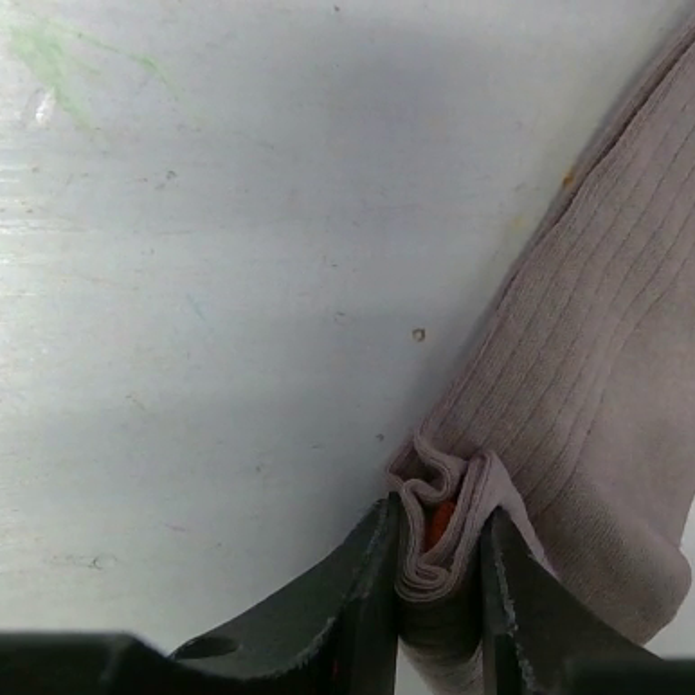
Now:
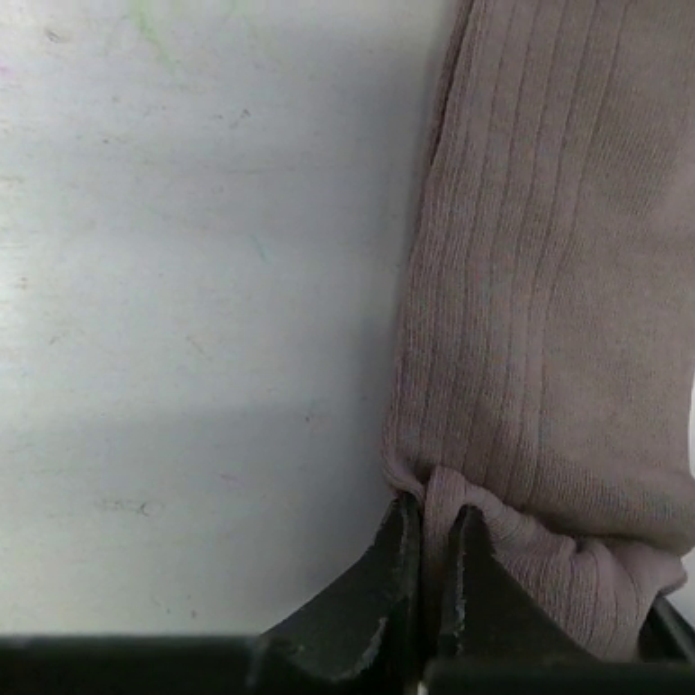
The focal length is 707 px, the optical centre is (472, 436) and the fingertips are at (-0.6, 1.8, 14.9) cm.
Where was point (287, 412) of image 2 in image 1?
[237, 464]
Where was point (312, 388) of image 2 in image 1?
[260, 440]
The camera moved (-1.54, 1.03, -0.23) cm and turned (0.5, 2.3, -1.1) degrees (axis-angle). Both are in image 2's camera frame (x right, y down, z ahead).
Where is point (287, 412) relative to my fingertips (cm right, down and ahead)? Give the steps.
In image 1: (237, 464)
Lens distortion: small
With the camera's turn undone = (237, 464) rotated by (-0.5, -2.3, 1.1) degrees = (204, 466)
Shift in x = 204 - 287 = -83 px
Pixels from centre = 204 - 472 = -268 px
Depth = (focal length · move right - pixels from centre · move ahead) / shift = (707 · (-1.54) - (-268) · (-0.23)) / (-83) = (-1088.78 - 61.64) / (-83) = -1150.42 / (-83) = 13.9 cm
Right of the camera = (x - centre x) · depth / focal length = (287 - 472) · 13.9 / 707 = -3.6 cm
Down from the camera = (y - centre y) · depth / focal length = (412 - 436) · 13.9 / 707 = -0.5 cm
Offset = (right, down, depth) - fingertips = (-3.6, -0.5, 13.9) - (-0.6, 1.8, 14.9) = (-3.0, -2.3, -1.0) cm
Between the fingers? no
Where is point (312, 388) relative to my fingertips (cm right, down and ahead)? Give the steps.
In image 1: (260, 440)
Lens distortion: small
With the camera's turn undone = (260, 440) rotated by (-0.5, -2.3, 1.1) degrees = (229, 442)
Shift in x = 229 - 312 = -83 px
Pixels from centre = 229 - 472 = -243 px
Depth = (focal length · move right - pixels from centre · move ahead) / shift = (707 · (-1.54) - (-243) · (-0.23)) / (-83) = (-1088.78 - 55.89) / (-83) = -1144.67 / (-83) = 13.8 cm
Right of the camera = (x - centre x) · depth / focal length = (312 - 472) · 13.8 / 707 = -3.1 cm
Down from the camera = (y - centre y) · depth / focal length = (388 - 436) · 13.8 / 707 = -0.9 cm
Offset = (right, down, depth) - fingertips = (-3.1, -0.9, 13.8) - (-0.6, 1.8, 14.9) = (-2.5, -2.7, -1.1) cm
Between the fingers? no
